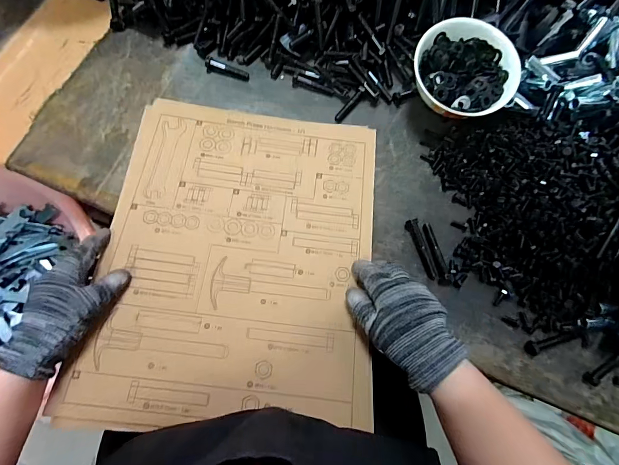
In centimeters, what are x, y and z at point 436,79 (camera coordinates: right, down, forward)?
(16.8, -20.2, 45.3)

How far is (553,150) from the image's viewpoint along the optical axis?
42.0 cm

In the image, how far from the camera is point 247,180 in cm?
42.9

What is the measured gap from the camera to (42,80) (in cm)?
45.9

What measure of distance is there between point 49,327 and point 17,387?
0.168ft

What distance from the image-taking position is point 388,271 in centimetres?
35.6

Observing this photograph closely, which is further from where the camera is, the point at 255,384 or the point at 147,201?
the point at 147,201

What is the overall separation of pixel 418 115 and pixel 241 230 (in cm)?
30.6

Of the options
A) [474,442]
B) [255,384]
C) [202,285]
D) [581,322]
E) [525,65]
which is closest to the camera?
[474,442]

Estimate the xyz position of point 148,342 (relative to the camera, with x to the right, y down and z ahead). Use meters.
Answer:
(-0.164, 0.112, 0.343)

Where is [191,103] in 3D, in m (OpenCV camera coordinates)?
(-0.161, -0.177, 0.467)

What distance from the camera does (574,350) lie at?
0.419 metres

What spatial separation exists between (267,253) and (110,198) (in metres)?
0.213

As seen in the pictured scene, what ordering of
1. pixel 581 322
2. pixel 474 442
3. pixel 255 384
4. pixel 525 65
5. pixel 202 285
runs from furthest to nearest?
pixel 525 65 → pixel 581 322 → pixel 202 285 → pixel 255 384 → pixel 474 442

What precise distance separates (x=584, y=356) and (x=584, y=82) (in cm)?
35.6

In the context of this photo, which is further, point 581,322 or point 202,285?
point 581,322

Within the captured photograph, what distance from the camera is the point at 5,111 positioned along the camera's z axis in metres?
0.438

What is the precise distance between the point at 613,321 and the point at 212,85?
0.591m

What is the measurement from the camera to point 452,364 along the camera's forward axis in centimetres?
28.9

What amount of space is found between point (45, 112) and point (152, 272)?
0.276m

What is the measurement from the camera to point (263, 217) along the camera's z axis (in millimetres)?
411

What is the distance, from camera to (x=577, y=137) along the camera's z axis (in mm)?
429
